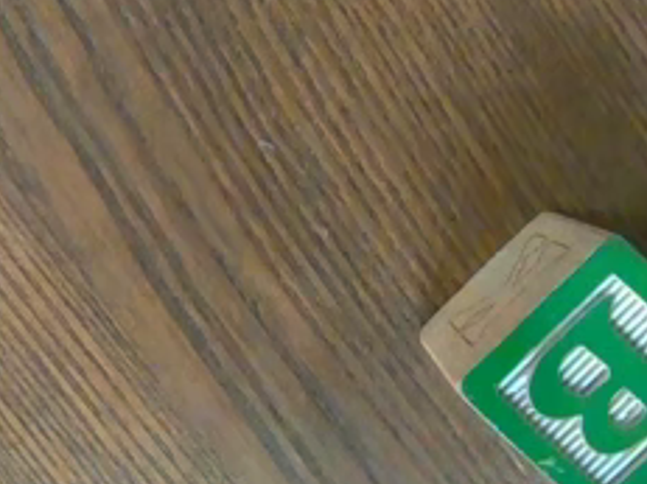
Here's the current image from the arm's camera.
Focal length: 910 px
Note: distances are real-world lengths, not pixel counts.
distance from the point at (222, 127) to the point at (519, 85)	5.9 centimetres
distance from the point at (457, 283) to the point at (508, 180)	2.3 centimetres
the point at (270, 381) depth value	19.1 centimetres
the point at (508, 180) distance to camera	18.9 centimetres
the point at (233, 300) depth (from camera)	18.8 centimetres
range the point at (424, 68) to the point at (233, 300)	6.0 centimetres
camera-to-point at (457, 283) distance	19.3 centimetres
